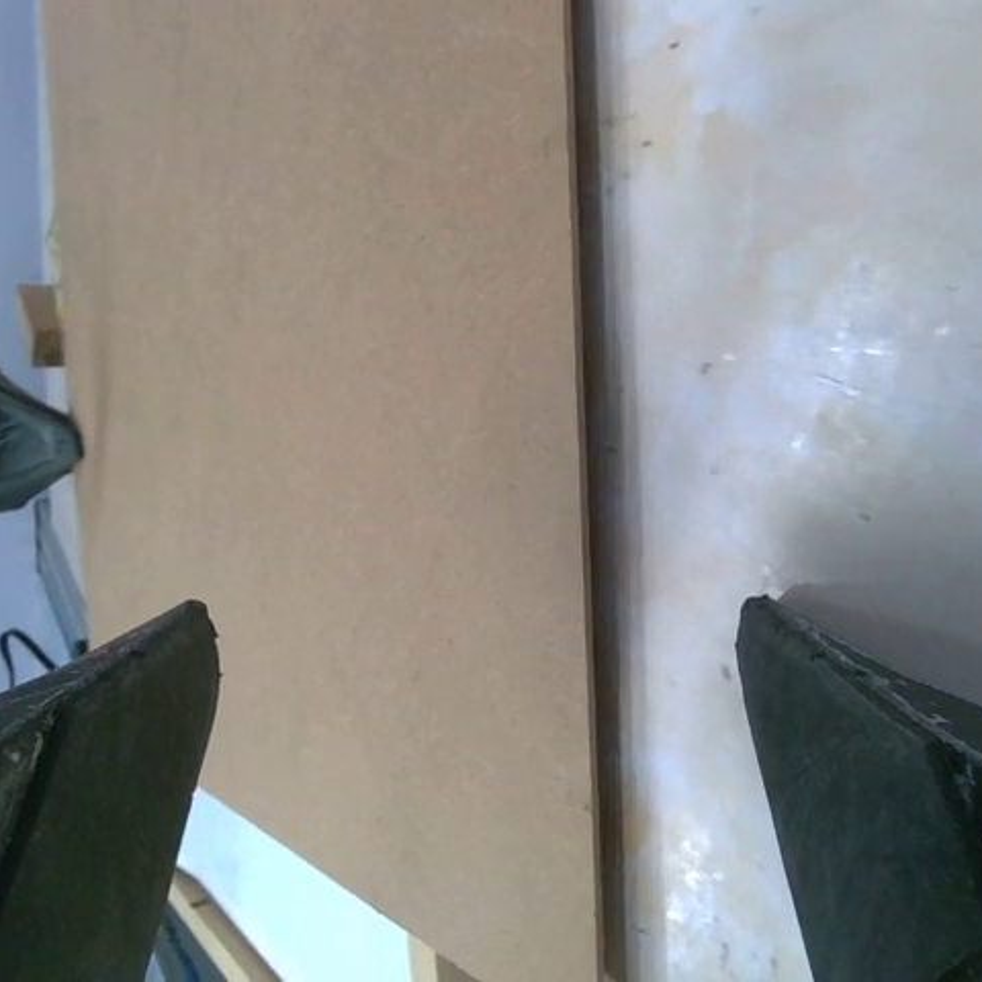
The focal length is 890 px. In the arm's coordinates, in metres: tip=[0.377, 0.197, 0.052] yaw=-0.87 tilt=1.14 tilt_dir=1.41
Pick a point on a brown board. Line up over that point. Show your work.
Brown board: at (314, 144)
Where the gripper would land: (646, 591)
Error right in the picture ≈ -0.102 m
Error up in the picture ≈ 0.103 m
Picture right, in the arm's axes = (cos(yaw), sin(yaw)) = (cos(-0.87), sin(-0.87)) = (0.645, -0.764)
Picture up, in the arm's axes = (-sin(yaw), cos(yaw)) = (0.764, 0.645)
Move = error right × picture right + error up × picture up = -0.102 × (0.645, -0.764) + 0.103 × (0.764, 0.645) = (0.013, 0.144) m
New position = tip + move = (0.377, 0.197) + (0.013, 0.144) = (0.390, 0.341) m
Distance to move = √(0.013² + 0.144²) = 0.145 m
Lined up before moving (within 0.02 m)? 0.145 ≥ 0.02, so no
